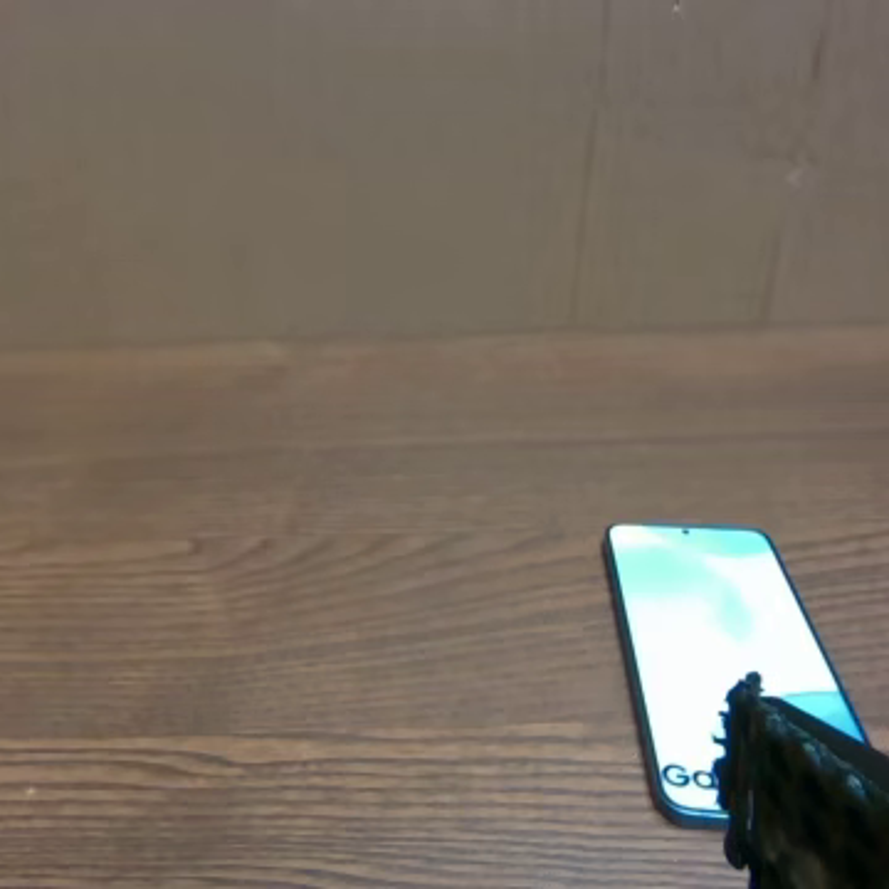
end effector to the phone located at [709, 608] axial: 20.4 centimetres
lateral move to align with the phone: 15.4 centimetres right
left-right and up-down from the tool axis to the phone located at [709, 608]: 15.4 centimetres right / 13.9 centimetres down
